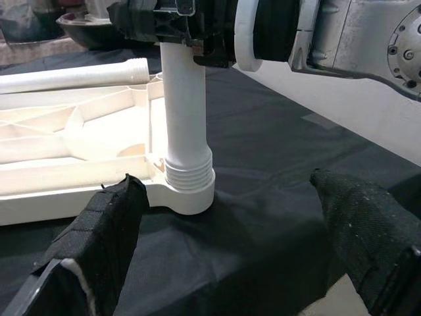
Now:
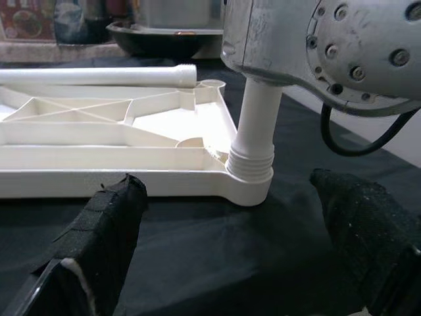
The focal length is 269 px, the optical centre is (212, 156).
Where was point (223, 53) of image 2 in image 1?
moved
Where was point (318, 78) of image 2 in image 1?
moved
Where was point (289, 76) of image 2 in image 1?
moved
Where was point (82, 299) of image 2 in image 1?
on the gripper
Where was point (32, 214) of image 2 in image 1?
out of view
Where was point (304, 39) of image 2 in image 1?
moved
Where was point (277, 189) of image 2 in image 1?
[228, 190]
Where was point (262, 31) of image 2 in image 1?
moved
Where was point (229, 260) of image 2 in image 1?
[169, 278]
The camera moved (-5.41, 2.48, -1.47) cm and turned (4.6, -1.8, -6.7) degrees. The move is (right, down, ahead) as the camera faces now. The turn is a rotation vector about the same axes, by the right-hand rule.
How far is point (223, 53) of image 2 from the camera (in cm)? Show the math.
Match in image 1: it moved, so can't triangulate
Depth ≈ 19.4 cm
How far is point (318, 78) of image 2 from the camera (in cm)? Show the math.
Match in image 1: it moved, so can't triangulate
Depth ≈ 14.8 cm
